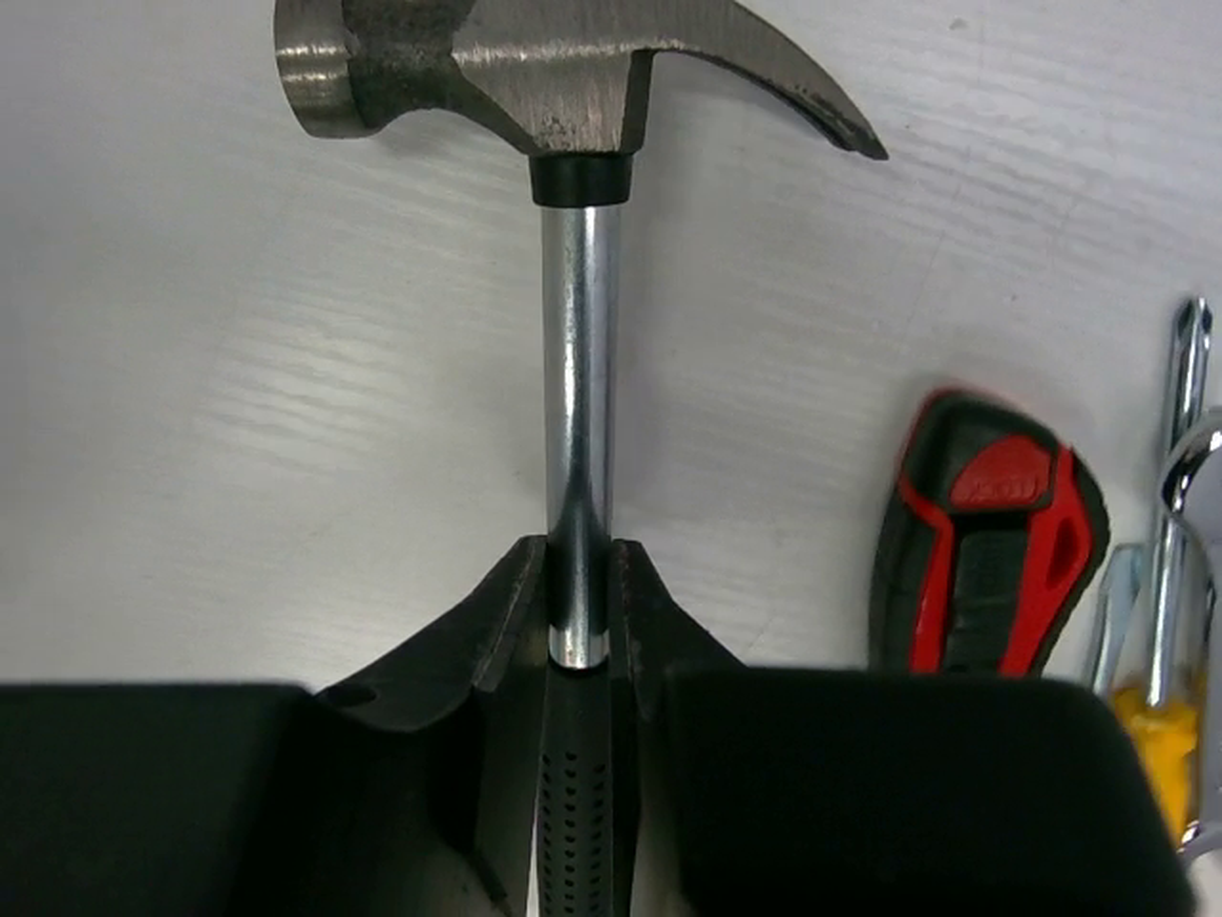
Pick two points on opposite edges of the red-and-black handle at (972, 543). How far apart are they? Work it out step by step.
True size ≈ 4.0 cm
Edges: (884, 518), (1093, 578)
Size in pixels = sqrt((1093 - 884)^2 + (578 - 518)^2) = 217 px
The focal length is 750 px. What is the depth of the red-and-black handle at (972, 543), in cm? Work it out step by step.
Depth = focal length * true size / size in pixels = 750 * 4.0 / 217 = 13.8 cm
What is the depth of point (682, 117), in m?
0.119
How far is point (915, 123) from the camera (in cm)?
11.8
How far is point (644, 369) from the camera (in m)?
0.140
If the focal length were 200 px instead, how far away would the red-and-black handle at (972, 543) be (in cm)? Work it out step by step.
Depth = focal length * true size / size in pixels = 200 * 4.0 / 217 = 3.7 cm
